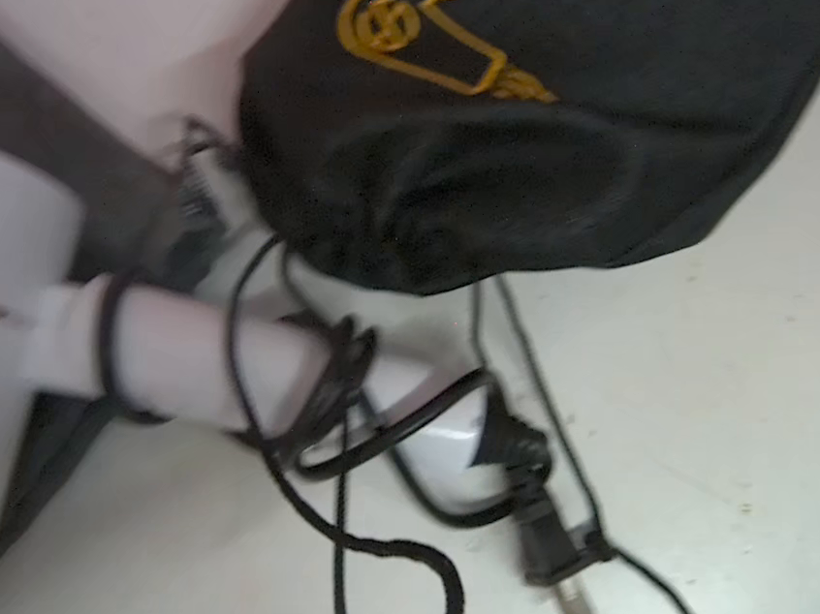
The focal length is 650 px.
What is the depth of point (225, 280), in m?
0.235
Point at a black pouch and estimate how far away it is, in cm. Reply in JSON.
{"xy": [533, 75], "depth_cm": 20.5}
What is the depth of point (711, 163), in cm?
20.2
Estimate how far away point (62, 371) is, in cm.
18.0
